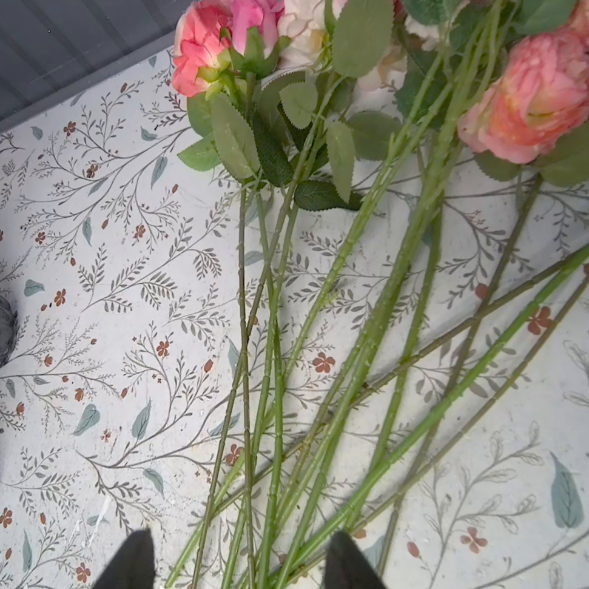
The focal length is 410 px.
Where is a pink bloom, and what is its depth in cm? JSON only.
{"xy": [537, 101], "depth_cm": 21.9}
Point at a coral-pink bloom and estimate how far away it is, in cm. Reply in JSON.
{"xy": [258, 8], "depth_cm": 32.0}
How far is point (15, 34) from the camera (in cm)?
45.7
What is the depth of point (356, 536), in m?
0.255
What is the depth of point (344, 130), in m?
0.257
